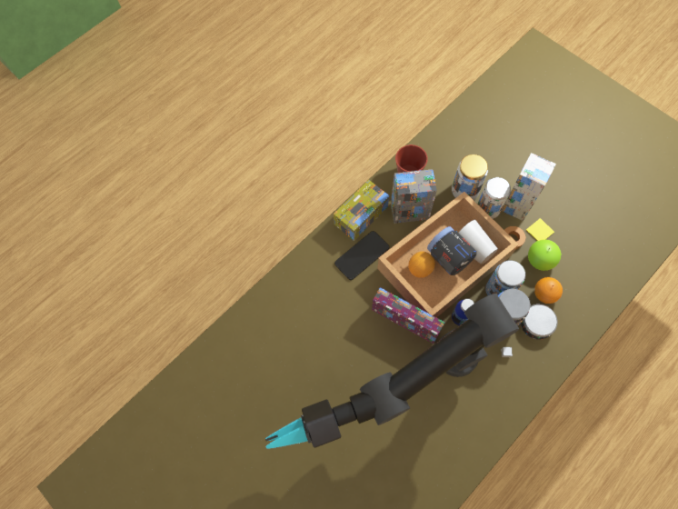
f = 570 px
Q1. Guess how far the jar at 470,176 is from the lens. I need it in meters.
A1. 1.49 m

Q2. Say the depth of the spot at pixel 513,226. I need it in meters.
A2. 1.55 m

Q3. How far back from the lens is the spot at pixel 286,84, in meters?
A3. 2.65 m

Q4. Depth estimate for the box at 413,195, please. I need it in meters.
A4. 1.45 m

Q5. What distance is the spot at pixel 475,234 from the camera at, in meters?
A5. 1.48 m

